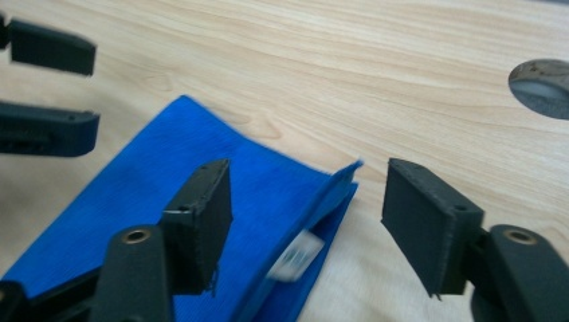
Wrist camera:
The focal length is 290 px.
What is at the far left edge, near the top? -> Black gripper fingers
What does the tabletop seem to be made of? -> Light wood
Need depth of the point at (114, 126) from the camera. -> 0.209 m, roughly.
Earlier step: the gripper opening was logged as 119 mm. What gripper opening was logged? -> 119 mm
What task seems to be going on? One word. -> Folding
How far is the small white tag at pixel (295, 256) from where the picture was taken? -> Roughly 0.133 m from the viewpoint.
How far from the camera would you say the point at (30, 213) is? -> Roughly 0.181 m from the viewpoint.
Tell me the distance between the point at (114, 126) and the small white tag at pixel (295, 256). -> roughly 0.164 m
